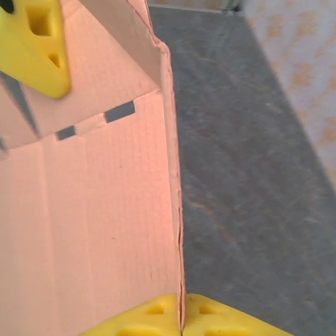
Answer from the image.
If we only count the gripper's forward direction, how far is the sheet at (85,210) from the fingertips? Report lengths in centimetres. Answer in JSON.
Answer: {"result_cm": 6}
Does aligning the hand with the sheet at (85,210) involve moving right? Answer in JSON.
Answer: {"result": false}
